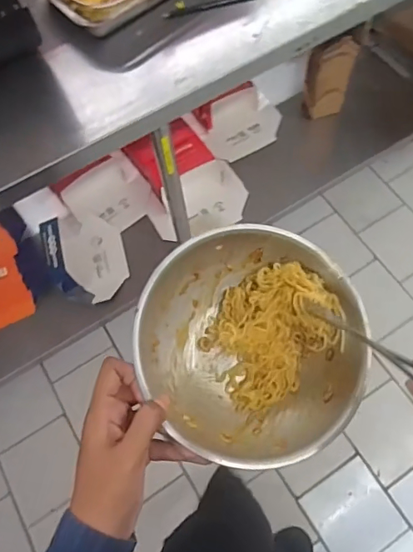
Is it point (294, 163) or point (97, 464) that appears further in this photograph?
point (294, 163)

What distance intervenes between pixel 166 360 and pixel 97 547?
156 millimetres

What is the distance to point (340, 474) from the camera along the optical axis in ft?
4.340

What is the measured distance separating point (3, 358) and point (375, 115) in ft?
5.190

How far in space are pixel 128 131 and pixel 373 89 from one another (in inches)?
55.18

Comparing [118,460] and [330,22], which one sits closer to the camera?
[118,460]

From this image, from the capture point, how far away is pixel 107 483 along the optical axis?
1.100 ft

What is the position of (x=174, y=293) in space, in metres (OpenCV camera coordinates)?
(-0.029, 0.015, 0.446)

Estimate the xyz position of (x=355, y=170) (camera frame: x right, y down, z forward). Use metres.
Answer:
(0.503, -0.355, 1.622)

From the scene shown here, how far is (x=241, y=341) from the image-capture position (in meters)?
0.456

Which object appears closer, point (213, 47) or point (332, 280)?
point (332, 280)

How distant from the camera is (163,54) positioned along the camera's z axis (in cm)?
76.0

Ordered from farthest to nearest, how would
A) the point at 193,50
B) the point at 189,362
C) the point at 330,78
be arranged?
the point at 330,78 → the point at 193,50 → the point at 189,362

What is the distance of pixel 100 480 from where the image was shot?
1.103ft

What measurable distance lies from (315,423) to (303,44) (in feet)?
2.105

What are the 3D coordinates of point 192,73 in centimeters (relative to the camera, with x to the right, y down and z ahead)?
(-2.1, -31.6, 75.4)

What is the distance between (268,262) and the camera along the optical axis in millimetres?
461

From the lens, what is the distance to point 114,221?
4.933 ft

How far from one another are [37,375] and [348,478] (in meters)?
0.918

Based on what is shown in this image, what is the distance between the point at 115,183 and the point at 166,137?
0.650 meters

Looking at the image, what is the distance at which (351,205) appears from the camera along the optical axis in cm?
158.6

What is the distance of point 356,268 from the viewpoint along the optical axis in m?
1.542

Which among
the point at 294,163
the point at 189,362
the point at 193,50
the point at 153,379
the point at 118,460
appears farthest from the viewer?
the point at 294,163
